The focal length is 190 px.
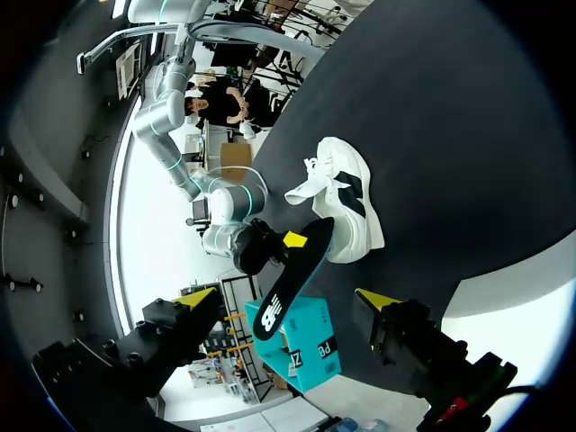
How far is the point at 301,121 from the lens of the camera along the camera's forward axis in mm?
562

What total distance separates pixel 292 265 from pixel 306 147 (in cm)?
38.7

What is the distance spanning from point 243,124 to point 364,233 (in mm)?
1599

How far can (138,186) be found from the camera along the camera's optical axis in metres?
2.780

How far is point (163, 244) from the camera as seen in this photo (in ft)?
9.115

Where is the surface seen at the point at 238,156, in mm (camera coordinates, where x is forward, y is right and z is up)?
(3037, -802, 1095)

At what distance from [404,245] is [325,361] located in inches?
16.64

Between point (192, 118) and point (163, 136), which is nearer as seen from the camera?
point (163, 136)

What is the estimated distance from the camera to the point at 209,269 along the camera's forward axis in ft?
9.933

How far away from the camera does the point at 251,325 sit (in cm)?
75.5

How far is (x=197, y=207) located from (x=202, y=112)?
175.8 cm

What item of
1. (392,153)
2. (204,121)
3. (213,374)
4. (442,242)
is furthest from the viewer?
(204,121)

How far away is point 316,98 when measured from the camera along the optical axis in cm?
48.2

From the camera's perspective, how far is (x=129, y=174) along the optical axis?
2728mm

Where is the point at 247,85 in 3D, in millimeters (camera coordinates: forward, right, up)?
(1213, -303, 1068)

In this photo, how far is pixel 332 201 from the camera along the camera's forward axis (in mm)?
349

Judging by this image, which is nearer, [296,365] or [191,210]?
[296,365]

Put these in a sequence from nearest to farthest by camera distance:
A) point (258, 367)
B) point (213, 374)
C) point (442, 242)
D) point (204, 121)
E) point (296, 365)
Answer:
point (442, 242), point (296, 365), point (213, 374), point (258, 367), point (204, 121)

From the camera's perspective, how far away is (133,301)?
2240mm

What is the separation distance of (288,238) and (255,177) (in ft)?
2.116

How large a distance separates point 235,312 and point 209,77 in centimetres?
477.1

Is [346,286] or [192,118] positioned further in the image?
[192,118]

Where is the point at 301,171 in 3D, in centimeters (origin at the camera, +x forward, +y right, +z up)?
(59.4, 4.8, 15.7)
